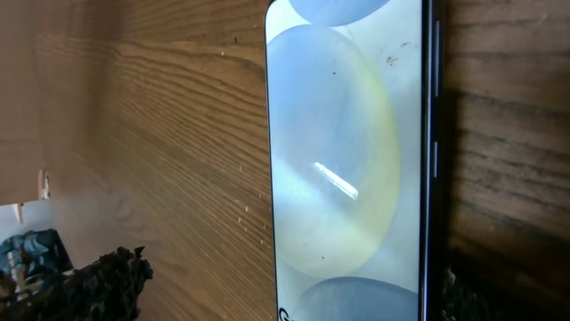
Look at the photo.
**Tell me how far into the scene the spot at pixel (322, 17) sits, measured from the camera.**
approximately 9.9cm

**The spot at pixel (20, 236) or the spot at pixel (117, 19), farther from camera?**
the spot at pixel (20, 236)

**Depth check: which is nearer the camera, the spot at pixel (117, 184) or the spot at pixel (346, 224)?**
the spot at pixel (346, 224)

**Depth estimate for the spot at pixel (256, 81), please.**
approximately 14.7cm

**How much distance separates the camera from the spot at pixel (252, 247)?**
approximately 16.4cm

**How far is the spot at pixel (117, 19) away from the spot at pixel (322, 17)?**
approximately 25.2cm

